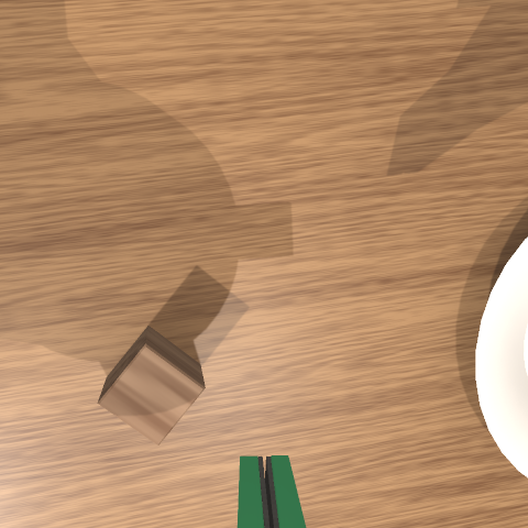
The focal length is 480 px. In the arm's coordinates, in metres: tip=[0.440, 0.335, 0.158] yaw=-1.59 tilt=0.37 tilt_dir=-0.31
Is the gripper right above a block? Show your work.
Block: pixel (152, 386)
Spot straight below the gripper: (220, 358)
Offset right in the picture ≈ -0.029 m
Offset up in the picture ≈ 0.000 m
Picture right, in the arm's axes = (cos(yaw), sin(yaw)) = (cos(-1.59), sin(-1.59)) = (-0.019, -1.000)
Picture up, in the arm's axes = (-sin(yaw), cos(yaw)) = (1.000, -0.019)
Move = offset right * picture right + offset up * picture up = -0.029 * (-0.019, -1.000) + 0.000 * (1.000, -0.019) = (0.001, 0.029) m
New position = tip + move = (0.440, 0.335) + (0.001, 0.029) = (0.441, 0.364) m
Distance to move = sqrt(0.001^2 + 0.029^2) = 0.029 m
Lined up (within 0.02 m)? 0.029 >= 0.02, so no
